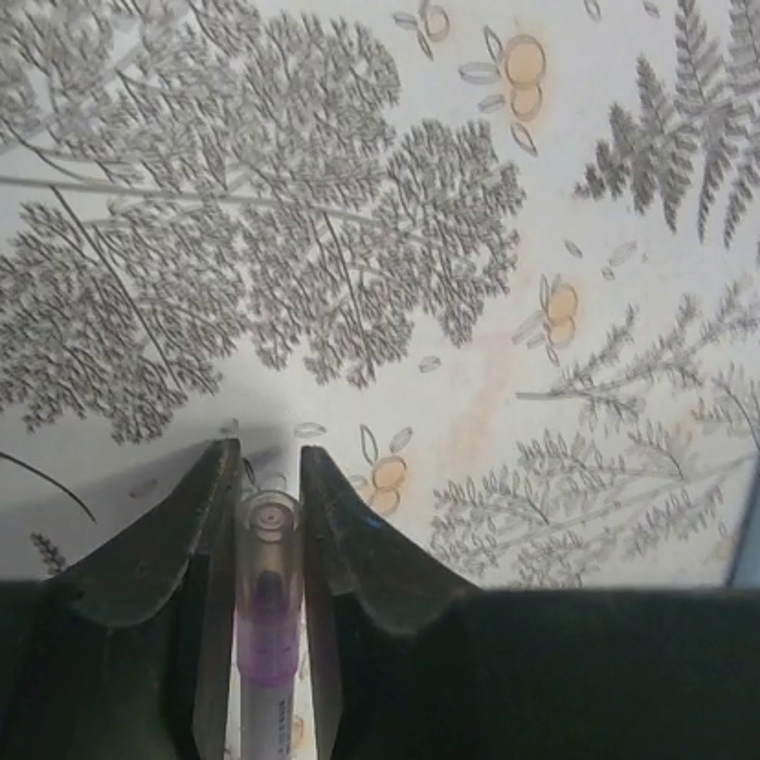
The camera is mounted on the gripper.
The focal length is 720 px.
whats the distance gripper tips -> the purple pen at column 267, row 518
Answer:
0.019 m
